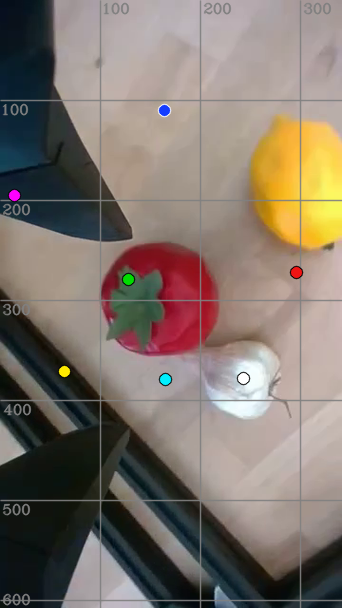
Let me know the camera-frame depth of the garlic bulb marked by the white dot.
161 mm
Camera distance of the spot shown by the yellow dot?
231 mm
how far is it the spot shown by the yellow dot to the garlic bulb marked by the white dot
138 mm
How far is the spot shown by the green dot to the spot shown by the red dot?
102 mm
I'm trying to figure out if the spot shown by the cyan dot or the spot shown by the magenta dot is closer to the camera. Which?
the spot shown by the magenta dot
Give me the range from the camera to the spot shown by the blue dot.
203 mm
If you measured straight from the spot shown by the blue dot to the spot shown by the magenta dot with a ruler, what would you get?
171 mm
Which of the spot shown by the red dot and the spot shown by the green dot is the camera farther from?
the spot shown by the red dot
